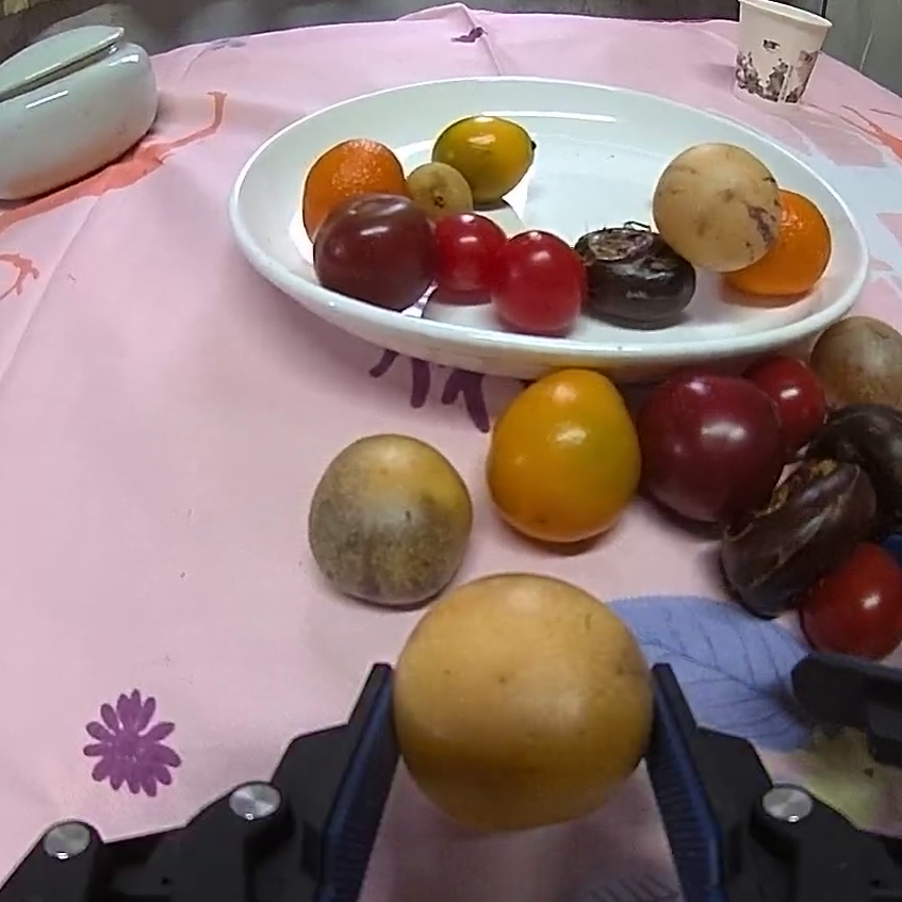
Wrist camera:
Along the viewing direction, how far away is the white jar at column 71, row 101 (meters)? Roughly 0.254 meters from the viewpoint.
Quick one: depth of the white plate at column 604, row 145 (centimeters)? Its depth is about 30.6 centimeters.
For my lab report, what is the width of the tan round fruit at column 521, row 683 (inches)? About 1.7 inches.
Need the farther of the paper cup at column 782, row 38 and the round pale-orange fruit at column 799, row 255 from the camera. The paper cup, it's more distant.
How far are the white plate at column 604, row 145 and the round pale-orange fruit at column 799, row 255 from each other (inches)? That's roughly 6.2 inches.
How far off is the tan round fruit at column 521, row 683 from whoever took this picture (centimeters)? Roughly 9.7 centimeters from the viewpoint.
